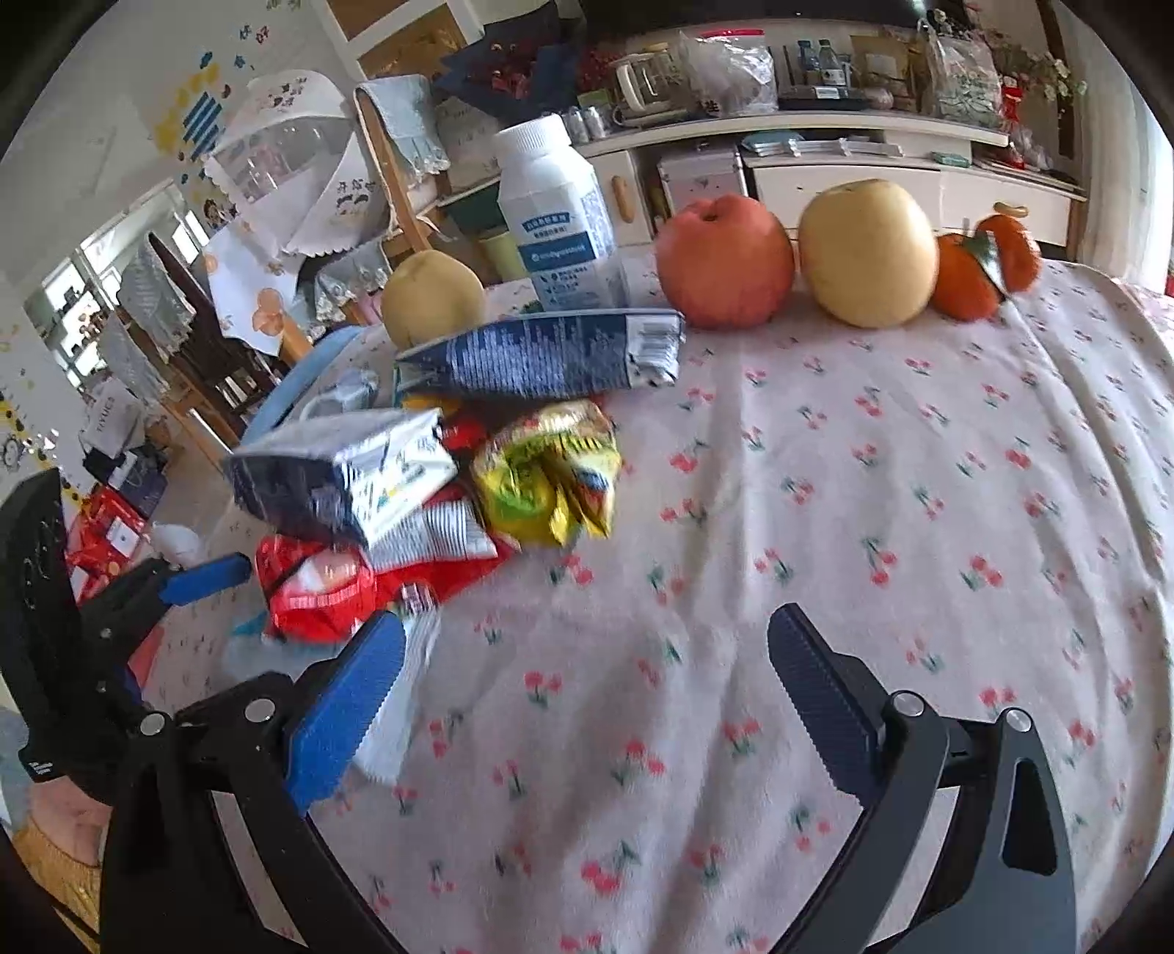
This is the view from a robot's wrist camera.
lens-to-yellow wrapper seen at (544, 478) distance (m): 0.17
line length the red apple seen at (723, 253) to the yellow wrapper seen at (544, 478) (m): 0.14
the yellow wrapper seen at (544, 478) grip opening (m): 0.05
